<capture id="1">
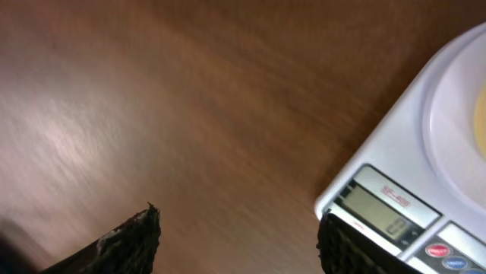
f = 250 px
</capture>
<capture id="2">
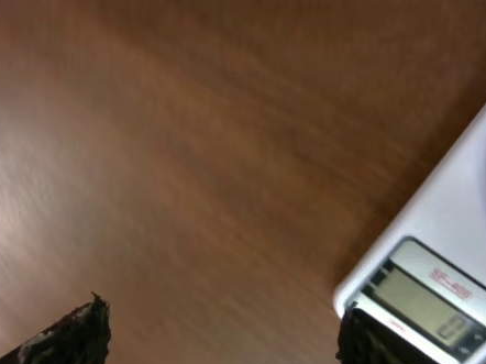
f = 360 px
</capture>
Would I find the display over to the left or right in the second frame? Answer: Right
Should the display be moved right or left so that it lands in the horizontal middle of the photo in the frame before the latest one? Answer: Left
